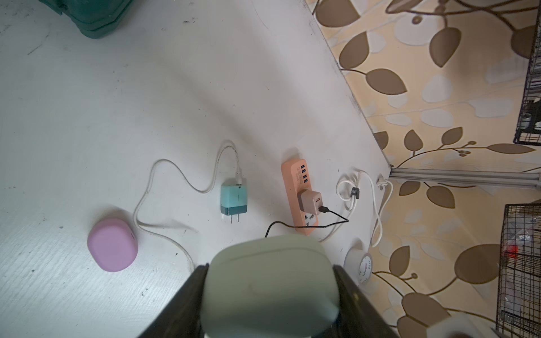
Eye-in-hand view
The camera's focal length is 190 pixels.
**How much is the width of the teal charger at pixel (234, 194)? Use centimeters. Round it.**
I'd estimate 4 centimeters.

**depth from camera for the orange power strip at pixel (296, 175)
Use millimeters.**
Roughly 391 millimeters from the viewpoint.

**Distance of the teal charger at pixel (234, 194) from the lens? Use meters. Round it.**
Depth: 0.31 meters.

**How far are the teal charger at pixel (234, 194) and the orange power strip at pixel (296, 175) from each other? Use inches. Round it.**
Close to 6 inches.

